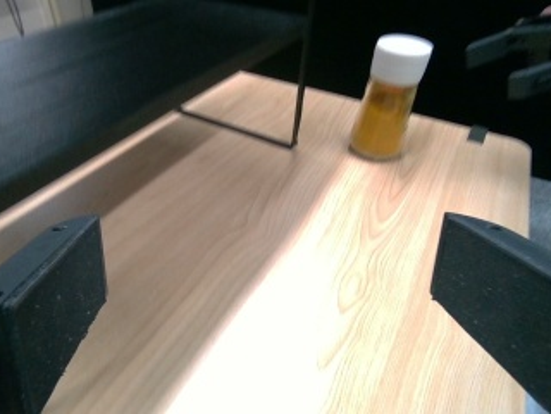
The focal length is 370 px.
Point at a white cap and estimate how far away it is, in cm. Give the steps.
Pixel: (403, 50)
Opposite edges: (374, 50), (425, 67)
Span in pixels = sqrt((425 - 374)**2 + (67 - 50)**2) = 54 px
True span ~ 7.0 cm
Depth = focal length * true span / span in pixels = 370 * 7.0 / 54 = 48.0 cm
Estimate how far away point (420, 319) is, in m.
0.358
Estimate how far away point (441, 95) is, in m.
1.103
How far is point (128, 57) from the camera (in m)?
0.389
